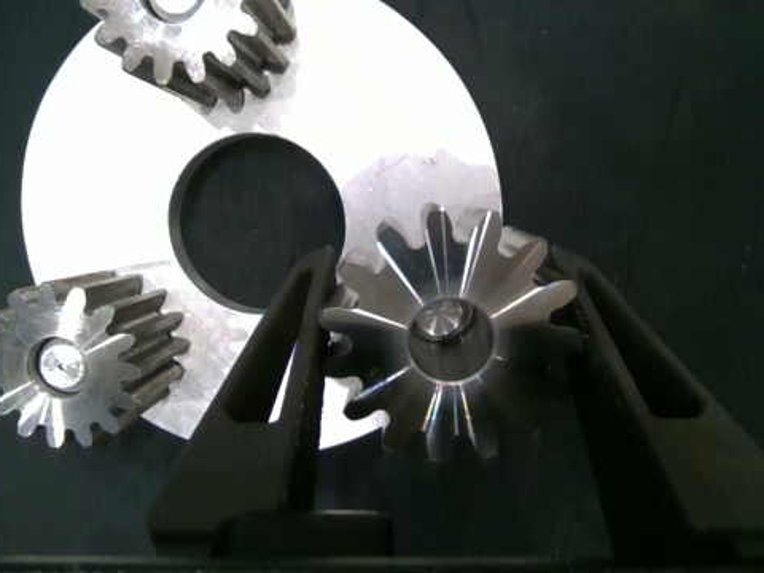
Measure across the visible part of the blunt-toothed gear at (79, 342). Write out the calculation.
Physical size ≈ 3.9 cm
Opposite edges: (68, 279), (95, 430)
Apparent size = √((95 - 68)² + (430 - 279)²) = 153 px
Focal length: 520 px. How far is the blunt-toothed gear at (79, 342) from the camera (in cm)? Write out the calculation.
Distance from the camera = focal length × physical size / apparent size = 520 × 3.9 / 153 = 13.3 cm
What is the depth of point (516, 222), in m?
0.150
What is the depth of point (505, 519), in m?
0.164
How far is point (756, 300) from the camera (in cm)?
15.0
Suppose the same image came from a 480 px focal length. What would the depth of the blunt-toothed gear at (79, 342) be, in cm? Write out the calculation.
Distance from the camera = focal length × physical size / apparent size = 480 × 3.9 / 153 = 12.2 cm
